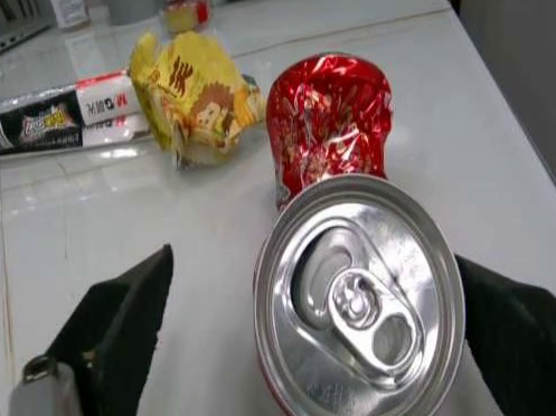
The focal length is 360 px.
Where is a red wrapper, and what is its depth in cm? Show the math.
Position in the image: (333, 113)
Edges: (268, 134), (392, 119)
Size in the image = √((392 - 268)² + (134 - 119)²) = 125 px
Real size ≈ 5.4 cm
Depth = focal length · real size / size in the image = 360 · 5.4 / 125 = 15.6 cm
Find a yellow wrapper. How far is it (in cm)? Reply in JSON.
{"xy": [195, 96], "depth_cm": 23.3}
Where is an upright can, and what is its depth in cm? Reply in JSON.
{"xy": [360, 310], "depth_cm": 9.5}
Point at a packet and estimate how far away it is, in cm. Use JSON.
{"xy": [35, 117], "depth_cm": 26.7}
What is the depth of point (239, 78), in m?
0.224
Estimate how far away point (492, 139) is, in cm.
19.1
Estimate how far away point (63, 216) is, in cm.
22.0
